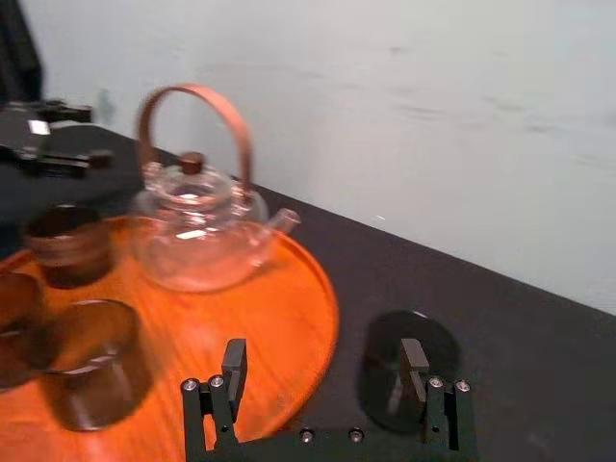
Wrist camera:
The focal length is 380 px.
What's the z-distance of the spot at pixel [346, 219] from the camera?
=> 21.3in
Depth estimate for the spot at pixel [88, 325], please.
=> 11.2in
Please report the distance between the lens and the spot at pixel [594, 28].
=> 12.9in
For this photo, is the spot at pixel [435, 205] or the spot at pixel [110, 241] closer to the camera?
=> the spot at pixel [110, 241]
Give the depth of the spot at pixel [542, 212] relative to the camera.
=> 16.2in
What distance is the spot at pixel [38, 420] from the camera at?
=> 10.0in
